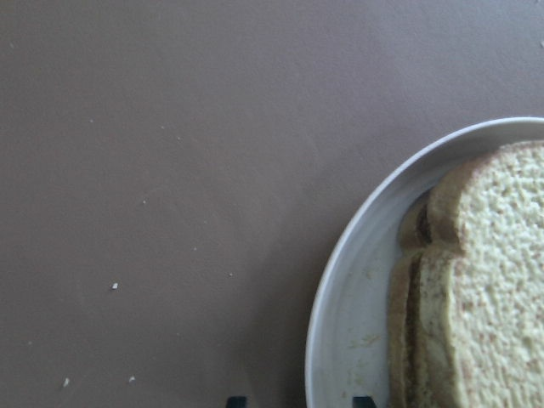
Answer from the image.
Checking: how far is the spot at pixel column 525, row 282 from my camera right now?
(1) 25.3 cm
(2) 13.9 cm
(2) 13.9 cm
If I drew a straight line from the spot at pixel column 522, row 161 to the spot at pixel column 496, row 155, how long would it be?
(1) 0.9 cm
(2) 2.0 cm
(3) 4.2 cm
(1) 0.9 cm
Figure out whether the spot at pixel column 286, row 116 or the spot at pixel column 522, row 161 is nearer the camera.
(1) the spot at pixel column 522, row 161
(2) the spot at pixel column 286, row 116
(1) the spot at pixel column 522, row 161
